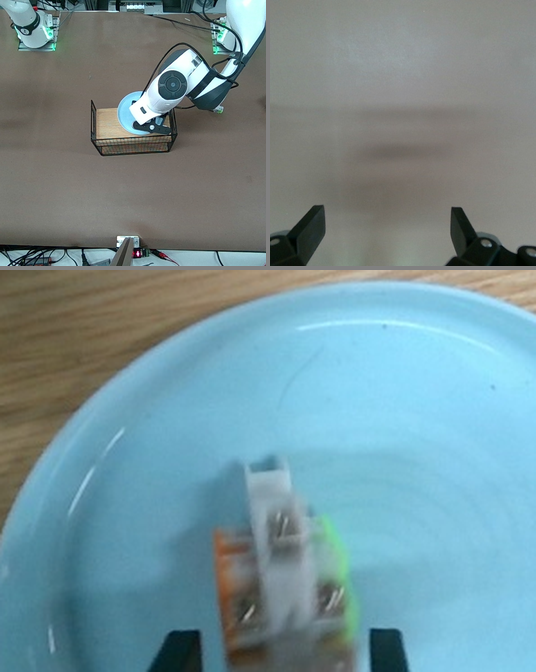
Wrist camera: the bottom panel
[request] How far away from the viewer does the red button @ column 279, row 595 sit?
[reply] Somewhere near 14.6 centimetres.
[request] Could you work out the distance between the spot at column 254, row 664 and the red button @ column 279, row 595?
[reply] Approximately 1.5 centimetres.
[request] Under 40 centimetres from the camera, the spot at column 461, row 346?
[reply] Yes.
